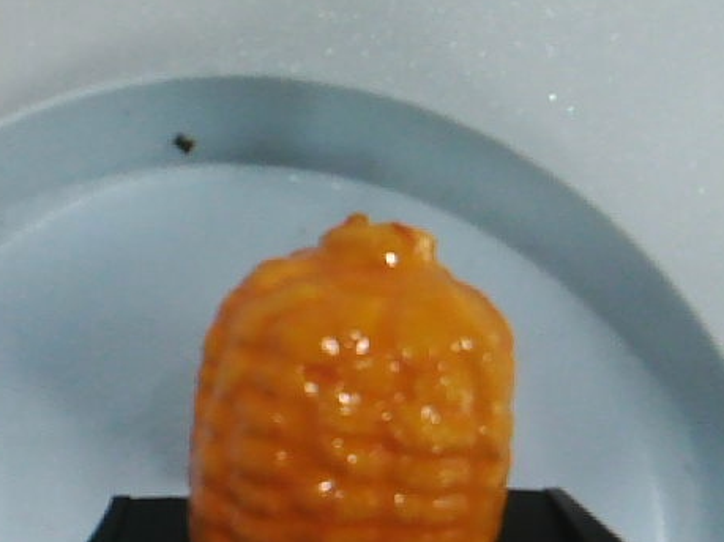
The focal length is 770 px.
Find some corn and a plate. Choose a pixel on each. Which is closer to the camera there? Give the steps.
Corn: pixel (350, 438), depth ≈ 8.7 cm
Plate: pixel (21, 306), depth ≈ 14.5 cm
Comparison: 8.7 < 14.5
Closer to the camera: corn
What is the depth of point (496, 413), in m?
0.09
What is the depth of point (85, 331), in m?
0.14
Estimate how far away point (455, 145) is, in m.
0.14
